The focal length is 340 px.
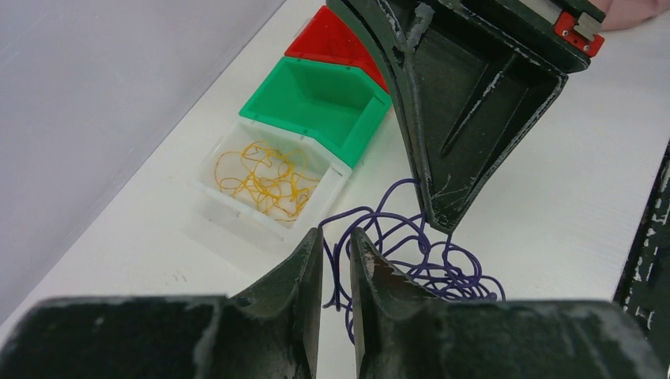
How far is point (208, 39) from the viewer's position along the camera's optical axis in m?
0.676

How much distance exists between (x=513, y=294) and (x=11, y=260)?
723 millimetres

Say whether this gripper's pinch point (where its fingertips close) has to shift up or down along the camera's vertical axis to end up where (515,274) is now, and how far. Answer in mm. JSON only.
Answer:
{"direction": "down", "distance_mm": 68}

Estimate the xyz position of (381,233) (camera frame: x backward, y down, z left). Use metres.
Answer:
(-0.416, 0.052, -0.049)

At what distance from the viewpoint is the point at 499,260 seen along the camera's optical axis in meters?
0.360

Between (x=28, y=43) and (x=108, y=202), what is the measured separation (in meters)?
0.265

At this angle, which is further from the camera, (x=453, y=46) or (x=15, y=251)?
(x=15, y=251)

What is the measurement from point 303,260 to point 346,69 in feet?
1.322

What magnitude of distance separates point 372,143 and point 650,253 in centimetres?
32.5

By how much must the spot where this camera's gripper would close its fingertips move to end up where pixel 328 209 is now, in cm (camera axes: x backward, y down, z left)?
(-28.4, 0.6, 1.4)

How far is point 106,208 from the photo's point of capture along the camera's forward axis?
23.65 inches

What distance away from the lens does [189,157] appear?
23.49 inches

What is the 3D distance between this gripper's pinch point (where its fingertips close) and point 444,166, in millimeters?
56

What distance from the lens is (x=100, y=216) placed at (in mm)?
593

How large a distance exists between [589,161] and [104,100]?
0.710 meters

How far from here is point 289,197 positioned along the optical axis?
18.83 inches

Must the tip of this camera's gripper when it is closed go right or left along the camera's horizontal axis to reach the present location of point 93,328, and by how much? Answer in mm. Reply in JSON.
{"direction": "left", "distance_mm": 21}

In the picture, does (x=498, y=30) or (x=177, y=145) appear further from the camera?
(x=177, y=145)

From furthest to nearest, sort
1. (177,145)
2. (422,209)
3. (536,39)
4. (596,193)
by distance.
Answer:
(177,145)
(596,193)
(422,209)
(536,39)

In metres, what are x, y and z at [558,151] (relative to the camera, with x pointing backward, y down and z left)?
(-0.397, -0.045, -0.255)

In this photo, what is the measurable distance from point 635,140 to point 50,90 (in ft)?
2.559

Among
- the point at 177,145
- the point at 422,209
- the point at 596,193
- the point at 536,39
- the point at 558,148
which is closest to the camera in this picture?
the point at 536,39

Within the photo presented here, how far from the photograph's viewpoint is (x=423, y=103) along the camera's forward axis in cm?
14.3

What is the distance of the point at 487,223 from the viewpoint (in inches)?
15.05

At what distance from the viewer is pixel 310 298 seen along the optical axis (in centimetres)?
9.2

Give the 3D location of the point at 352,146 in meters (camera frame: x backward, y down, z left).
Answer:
(-0.444, -0.057, -0.016)

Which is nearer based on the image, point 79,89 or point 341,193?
point 341,193
